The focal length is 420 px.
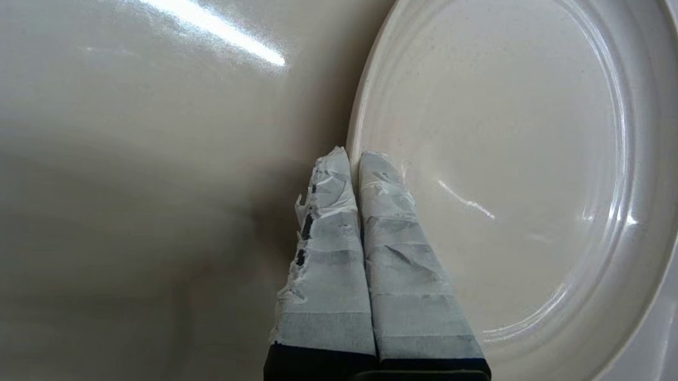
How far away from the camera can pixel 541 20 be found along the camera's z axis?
0.626 feet

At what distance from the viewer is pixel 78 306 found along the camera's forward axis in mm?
121

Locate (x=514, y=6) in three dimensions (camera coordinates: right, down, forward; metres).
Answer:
(0.075, -0.079, 0.183)

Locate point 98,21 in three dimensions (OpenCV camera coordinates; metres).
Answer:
(-0.065, -0.046, 0.110)

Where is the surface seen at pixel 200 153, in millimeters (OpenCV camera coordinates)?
(-44, -12, 131)

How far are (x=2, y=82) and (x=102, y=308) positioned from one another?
0.226 ft

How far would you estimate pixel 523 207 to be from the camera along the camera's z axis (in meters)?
0.20

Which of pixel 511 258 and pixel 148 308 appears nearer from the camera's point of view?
pixel 148 308

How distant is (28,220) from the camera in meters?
0.11

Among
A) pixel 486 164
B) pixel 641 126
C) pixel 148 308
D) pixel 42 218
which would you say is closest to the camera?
pixel 42 218

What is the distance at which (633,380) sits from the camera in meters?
0.34

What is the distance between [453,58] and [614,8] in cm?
9.0

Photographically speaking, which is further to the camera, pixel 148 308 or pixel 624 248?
pixel 624 248

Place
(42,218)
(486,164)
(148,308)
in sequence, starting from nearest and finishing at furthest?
(42,218)
(148,308)
(486,164)

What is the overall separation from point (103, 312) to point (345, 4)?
0.421 ft

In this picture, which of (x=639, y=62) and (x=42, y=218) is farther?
(x=639, y=62)

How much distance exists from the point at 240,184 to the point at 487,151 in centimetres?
11.1

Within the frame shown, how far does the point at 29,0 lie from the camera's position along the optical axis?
101mm

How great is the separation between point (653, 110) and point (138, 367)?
10.11 inches

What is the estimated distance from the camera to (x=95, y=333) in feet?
0.41

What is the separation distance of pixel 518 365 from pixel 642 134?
13.3 cm

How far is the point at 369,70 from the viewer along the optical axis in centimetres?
14.4

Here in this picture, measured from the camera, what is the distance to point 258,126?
13.9 centimetres
